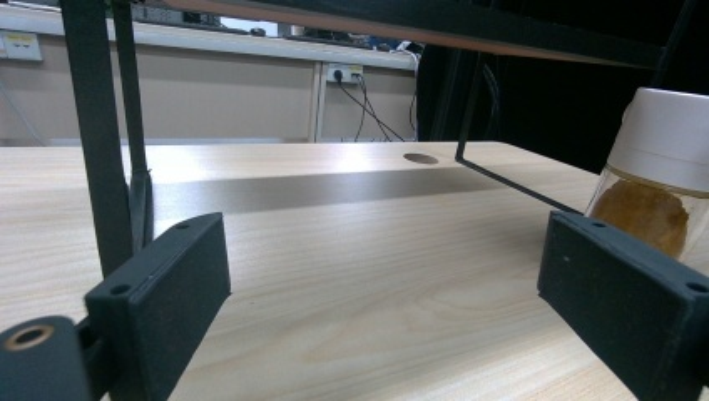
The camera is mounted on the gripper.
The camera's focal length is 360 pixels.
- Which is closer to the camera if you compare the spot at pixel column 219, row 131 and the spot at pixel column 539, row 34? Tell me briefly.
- The spot at pixel column 539, row 34, it seems.
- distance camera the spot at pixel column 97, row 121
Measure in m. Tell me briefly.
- 0.16 m from the camera.
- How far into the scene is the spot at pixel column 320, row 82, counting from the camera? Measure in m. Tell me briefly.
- About 1.38 m from the camera.
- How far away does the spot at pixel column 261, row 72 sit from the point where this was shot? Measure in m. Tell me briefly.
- Depth: 1.28 m.
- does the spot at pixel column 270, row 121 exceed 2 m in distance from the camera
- No
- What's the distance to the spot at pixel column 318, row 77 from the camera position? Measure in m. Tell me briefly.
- About 1.37 m.
